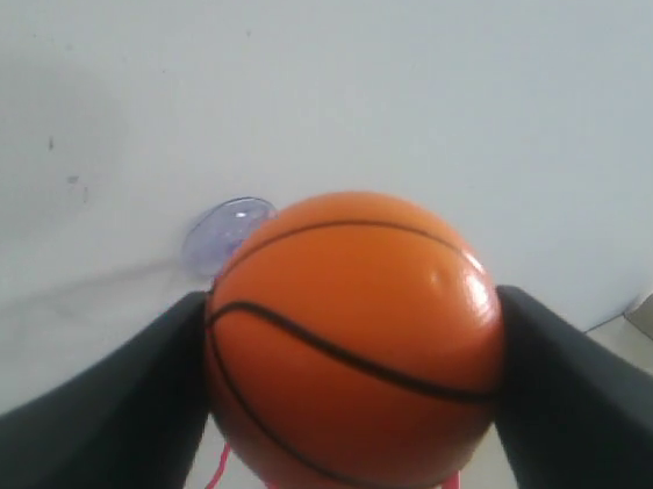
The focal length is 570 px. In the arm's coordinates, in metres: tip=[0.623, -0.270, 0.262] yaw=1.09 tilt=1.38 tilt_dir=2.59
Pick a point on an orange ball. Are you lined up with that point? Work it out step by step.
Orange ball: pixel (353, 345)
Going straight down, the gripper lands at: (359, 355)
Error right in the picture: about -0.008 m
Error up in the picture: about -0.017 m
Picture right, in the arm's axes = (cos(yaw), sin(yaw)) = (cos(1.09), sin(1.09)) = (0.462, 0.887)
Picture up, in the arm's axes = (-sin(yaw), cos(yaw)) = (-0.887, 0.462)
Move = error right * picture right + error up * picture up = -0.008 * (0.462, 0.887) + (-0.017) * (-0.887, 0.462) = (0.011, -0.015) m
Target = tip + move = (0.623, -0.270) + (0.011, -0.015) = (0.634, -0.285) m
Length of the move = sqrt(0.011^2 + (-0.015)^2) = 0.019 m
Lined up (within 0.02 m)? 0.019 < 0.02, so yes
